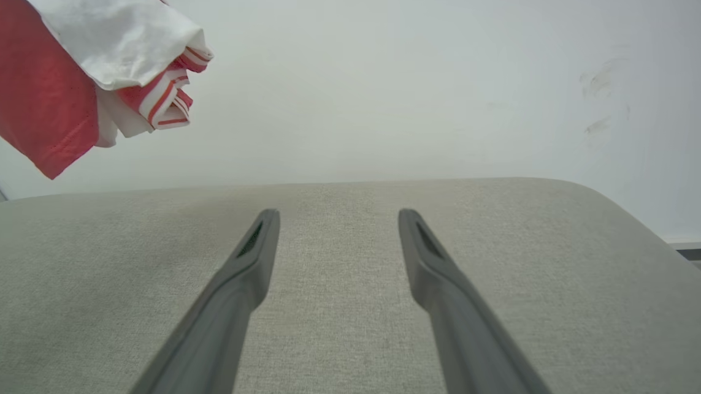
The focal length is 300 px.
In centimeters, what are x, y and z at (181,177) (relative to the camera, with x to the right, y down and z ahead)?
(-38.5, -4.5, 65.6)

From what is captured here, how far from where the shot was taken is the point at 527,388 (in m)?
0.054

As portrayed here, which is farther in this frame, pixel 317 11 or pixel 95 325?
pixel 317 11

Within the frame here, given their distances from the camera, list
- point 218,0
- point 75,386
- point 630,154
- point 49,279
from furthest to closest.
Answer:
1. point 630,154
2. point 218,0
3. point 49,279
4. point 75,386

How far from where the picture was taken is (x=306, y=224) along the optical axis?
0.365 m

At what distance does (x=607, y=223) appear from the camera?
14.39 inches

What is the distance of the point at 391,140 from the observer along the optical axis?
0.603 m

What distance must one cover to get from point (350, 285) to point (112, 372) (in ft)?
0.667

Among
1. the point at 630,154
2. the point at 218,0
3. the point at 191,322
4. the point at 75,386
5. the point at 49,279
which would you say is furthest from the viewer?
the point at 630,154

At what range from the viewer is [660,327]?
0.240m

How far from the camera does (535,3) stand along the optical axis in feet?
1.586

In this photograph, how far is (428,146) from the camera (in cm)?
60.9

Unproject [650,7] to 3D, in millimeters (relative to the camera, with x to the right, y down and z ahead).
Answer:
(491, -310, 481)

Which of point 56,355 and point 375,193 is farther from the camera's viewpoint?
point 375,193

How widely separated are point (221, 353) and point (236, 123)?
59.5cm

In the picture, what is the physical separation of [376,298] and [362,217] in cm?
12.6

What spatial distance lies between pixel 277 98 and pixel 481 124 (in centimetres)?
39.2

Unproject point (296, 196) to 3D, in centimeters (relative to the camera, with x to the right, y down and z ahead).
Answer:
(-8.0, -0.1, 43.5)

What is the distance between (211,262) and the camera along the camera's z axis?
31.0 centimetres

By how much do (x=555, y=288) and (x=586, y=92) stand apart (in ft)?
1.509

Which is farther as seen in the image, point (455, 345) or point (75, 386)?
point (75, 386)

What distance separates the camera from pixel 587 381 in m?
0.207

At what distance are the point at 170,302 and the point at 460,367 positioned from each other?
0.287m
